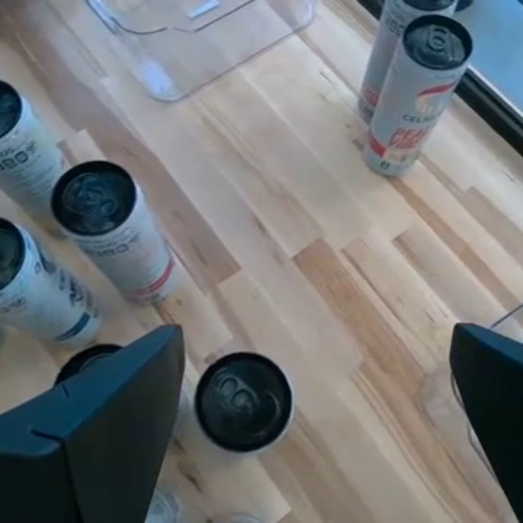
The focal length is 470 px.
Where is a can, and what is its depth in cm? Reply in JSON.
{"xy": [244, 400], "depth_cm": 26.6}
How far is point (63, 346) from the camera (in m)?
0.414
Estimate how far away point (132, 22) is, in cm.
55.5
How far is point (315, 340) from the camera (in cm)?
43.0
